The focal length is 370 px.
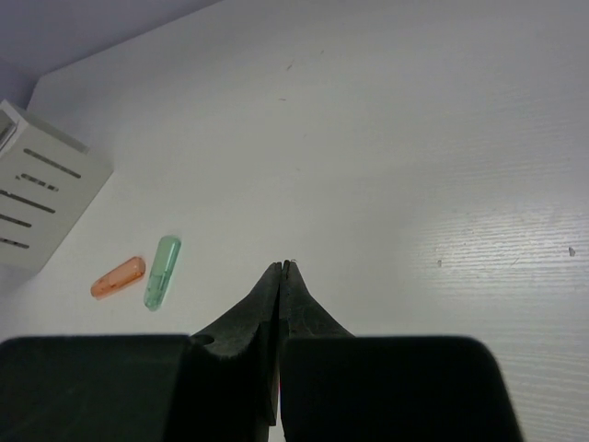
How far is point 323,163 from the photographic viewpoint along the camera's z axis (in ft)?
1.27

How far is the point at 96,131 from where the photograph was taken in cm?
61.4

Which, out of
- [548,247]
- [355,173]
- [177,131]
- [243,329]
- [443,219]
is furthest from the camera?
[177,131]

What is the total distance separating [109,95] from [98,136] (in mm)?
88

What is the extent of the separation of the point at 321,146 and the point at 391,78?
0.343 feet

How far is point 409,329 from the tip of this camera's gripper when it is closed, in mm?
183

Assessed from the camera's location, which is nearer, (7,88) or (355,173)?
(355,173)

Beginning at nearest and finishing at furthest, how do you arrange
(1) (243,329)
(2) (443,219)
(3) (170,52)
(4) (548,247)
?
(1) (243,329) → (4) (548,247) → (2) (443,219) → (3) (170,52)

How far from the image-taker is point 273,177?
408mm

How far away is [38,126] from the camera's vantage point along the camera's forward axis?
0.46 metres

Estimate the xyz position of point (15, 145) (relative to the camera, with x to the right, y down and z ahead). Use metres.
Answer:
(-0.349, -0.096, 0.446)

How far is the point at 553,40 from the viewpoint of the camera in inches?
12.92

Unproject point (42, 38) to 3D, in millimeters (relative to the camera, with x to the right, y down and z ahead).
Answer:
(-494, -361, 701)

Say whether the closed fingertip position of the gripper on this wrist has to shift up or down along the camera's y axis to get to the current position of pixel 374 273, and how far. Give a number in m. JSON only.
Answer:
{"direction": "down", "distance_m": 0.025}

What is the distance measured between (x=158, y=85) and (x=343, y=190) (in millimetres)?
395

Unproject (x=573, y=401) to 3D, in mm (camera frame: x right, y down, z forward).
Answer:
(179, 115, 233)

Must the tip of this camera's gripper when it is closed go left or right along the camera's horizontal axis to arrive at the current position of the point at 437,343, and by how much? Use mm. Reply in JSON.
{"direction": "right", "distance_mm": 18}

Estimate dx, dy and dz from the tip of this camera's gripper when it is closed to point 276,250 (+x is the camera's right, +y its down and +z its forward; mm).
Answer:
(-15, 8, 221)

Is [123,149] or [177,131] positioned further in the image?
[123,149]

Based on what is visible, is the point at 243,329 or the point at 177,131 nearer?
the point at 243,329

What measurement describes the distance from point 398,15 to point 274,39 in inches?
6.64

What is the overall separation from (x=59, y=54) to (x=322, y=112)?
2.126ft

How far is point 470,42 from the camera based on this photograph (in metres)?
0.36

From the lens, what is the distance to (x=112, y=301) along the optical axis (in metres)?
0.45

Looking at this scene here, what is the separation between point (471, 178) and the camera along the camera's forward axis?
0.31m

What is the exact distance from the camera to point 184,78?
0.56 m

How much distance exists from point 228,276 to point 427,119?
0.26 metres
